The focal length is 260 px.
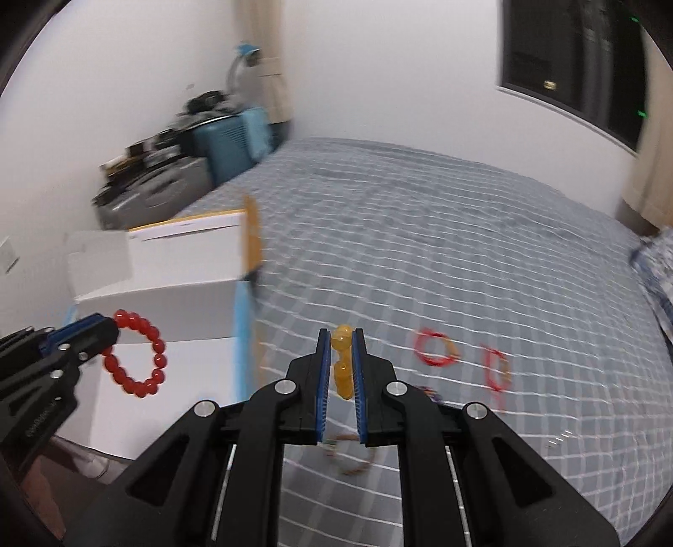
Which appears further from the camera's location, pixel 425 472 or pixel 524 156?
pixel 524 156

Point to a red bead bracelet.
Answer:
(139,356)

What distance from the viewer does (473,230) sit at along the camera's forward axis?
66.9cm

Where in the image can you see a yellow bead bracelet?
(343, 366)

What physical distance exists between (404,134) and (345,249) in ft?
2.432

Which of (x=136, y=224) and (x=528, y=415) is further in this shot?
(x=136, y=224)

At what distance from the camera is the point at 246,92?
1015mm

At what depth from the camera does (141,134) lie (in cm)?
69.2

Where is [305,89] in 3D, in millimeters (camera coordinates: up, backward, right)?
(880, -1002, -184)

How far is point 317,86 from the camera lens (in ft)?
3.200

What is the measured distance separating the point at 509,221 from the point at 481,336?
528 mm

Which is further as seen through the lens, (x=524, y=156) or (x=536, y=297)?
(x=524, y=156)

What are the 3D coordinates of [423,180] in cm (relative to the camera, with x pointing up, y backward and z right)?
(34.0, -86.5, 28.7)

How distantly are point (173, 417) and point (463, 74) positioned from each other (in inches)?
52.10

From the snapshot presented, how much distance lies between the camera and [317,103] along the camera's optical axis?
1.033 meters

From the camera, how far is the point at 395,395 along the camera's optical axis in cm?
7.2

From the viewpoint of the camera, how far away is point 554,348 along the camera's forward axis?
35.5 centimetres

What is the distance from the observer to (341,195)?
798 mm

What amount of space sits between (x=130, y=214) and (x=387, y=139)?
1061 mm
